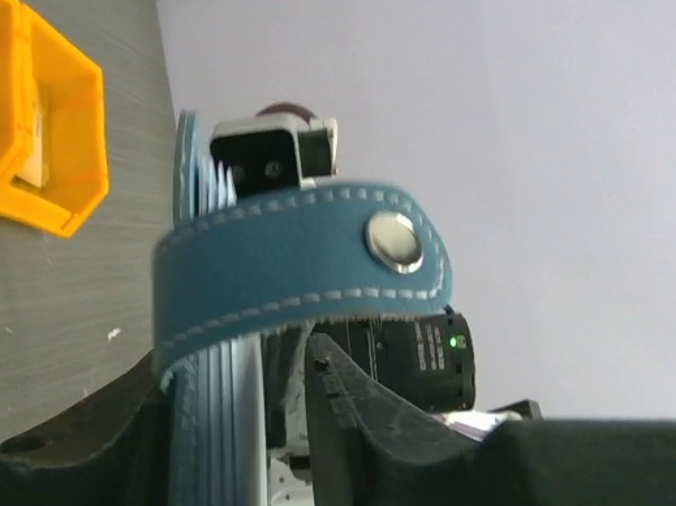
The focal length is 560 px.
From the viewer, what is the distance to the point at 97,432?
72 millimetres

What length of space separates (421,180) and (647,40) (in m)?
0.35

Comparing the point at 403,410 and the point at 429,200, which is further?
the point at 429,200

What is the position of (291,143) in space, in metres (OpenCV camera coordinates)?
(-0.023, -0.051, 0.264)

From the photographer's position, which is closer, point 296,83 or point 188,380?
point 188,380

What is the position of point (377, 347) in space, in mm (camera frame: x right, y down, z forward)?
(20, 51, 304)

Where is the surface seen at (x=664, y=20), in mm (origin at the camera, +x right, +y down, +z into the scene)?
(440, -318, 841)

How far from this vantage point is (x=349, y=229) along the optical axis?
0.308 ft

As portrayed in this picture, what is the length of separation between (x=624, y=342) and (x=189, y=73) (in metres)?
0.79

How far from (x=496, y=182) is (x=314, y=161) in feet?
2.12

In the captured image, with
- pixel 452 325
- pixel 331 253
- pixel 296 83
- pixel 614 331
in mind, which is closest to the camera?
pixel 331 253

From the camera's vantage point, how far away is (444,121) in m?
0.88

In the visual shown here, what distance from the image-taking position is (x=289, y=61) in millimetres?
914

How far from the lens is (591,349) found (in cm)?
84.8

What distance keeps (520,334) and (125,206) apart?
0.59 m

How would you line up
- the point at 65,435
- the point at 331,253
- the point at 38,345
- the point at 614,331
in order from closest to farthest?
the point at 65,435 < the point at 331,253 < the point at 38,345 < the point at 614,331

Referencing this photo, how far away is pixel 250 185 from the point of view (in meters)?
0.27

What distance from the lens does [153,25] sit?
2.971 ft

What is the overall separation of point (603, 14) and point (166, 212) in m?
0.69

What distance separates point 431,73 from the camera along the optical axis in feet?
2.90

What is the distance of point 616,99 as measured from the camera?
847 millimetres

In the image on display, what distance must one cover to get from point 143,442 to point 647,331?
2.912ft

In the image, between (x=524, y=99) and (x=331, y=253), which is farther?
(x=524, y=99)
